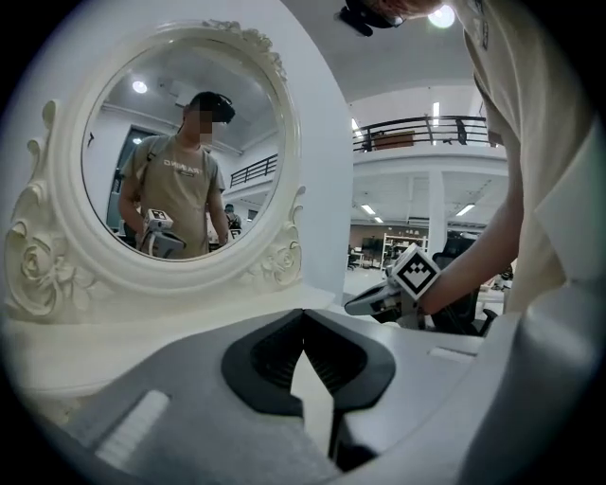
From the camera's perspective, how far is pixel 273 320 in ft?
0.278

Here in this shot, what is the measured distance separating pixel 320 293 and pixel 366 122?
4532 mm

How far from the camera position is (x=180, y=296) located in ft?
0.640

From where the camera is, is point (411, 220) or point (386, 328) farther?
point (411, 220)

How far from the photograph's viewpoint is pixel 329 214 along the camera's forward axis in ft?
2.225

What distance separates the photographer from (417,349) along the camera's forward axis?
4.3 centimetres

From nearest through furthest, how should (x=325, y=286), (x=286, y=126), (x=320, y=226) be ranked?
1. (x=286, y=126)
2. (x=320, y=226)
3. (x=325, y=286)

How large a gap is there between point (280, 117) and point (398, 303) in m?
0.588

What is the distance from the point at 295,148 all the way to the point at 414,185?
154.43 inches

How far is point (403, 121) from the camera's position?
90.04 inches

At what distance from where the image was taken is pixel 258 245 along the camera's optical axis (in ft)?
1.052

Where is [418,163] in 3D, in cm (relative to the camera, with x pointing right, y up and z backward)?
(218.1, 143.9, -206.2)

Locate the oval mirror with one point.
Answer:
(181, 152)

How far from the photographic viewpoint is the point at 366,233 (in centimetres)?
607.9

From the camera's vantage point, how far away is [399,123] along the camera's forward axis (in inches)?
93.41

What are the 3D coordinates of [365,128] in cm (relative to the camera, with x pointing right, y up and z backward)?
(154.6, 278.9, -287.4)

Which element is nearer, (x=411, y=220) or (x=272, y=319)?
(x=272, y=319)

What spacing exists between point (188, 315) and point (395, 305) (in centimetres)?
38.7
